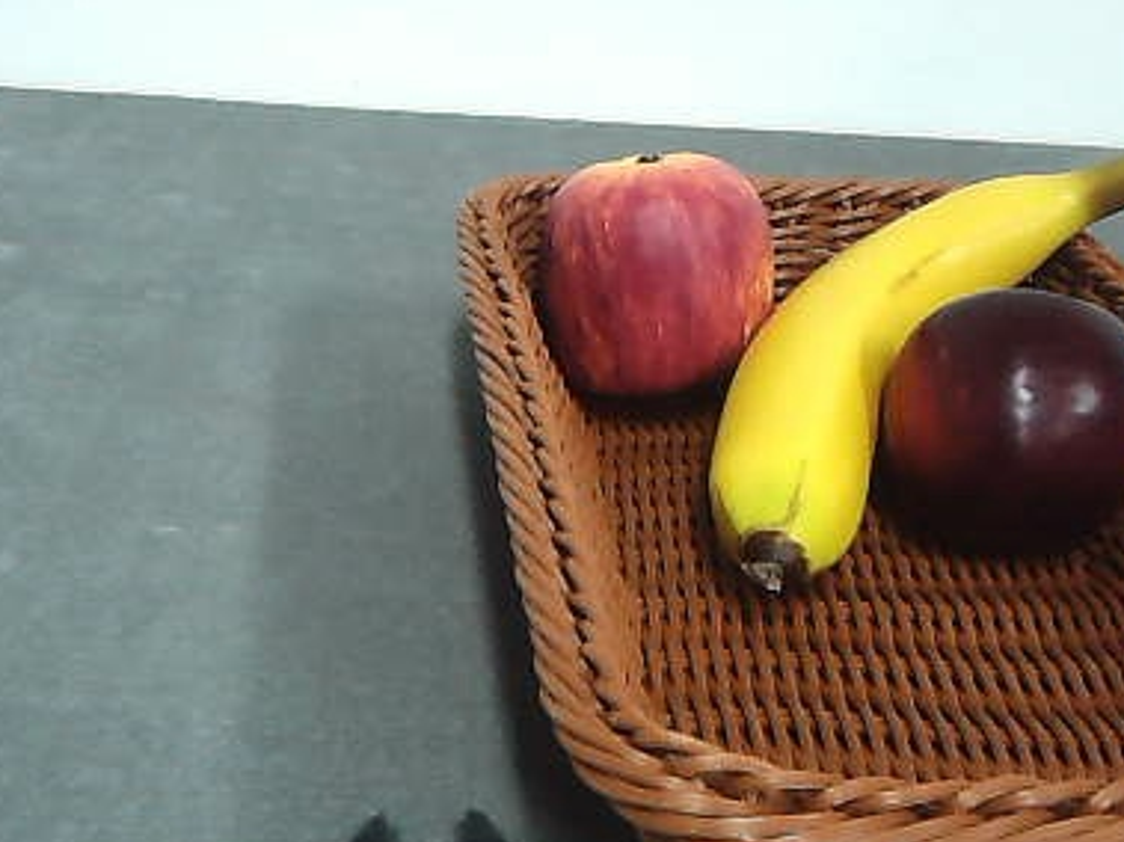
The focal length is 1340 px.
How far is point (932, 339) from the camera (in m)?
0.34
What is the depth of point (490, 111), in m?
0.69
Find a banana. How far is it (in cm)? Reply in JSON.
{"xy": [852, 354], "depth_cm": 35.4}
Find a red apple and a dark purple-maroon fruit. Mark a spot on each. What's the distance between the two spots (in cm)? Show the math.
Red apple: at (659, 268), depth ~ 36.4 cm
Dark purple-maroon fruit: at (1021, 413), depth ~ 31.9 cm
Offset in the image plane ~ 8.9 cm
Depth offset = 36.4 - 31.9 = 4.5 cm
Straight-line distance = sqrt(offset in the image plane**2 + depth offset**2) = sqrt(8.9**2 + 4.5**2) = 10.0 cm
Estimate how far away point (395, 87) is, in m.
0.68
